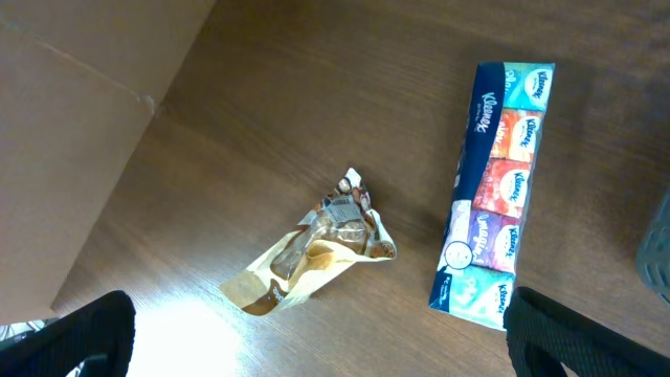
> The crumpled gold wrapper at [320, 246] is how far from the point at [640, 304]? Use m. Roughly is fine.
About 0.32 m apart.
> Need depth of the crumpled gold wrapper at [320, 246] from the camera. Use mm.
The camera is 393 mm from the crumpled gold wrapper at [320, 246].
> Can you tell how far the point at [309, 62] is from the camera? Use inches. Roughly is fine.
Approximately 20 in.
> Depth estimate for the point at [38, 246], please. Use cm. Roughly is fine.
It's 51 cm away.
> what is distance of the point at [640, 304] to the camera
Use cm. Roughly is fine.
Roughly 32 cm.
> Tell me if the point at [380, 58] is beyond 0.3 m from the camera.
Yes.
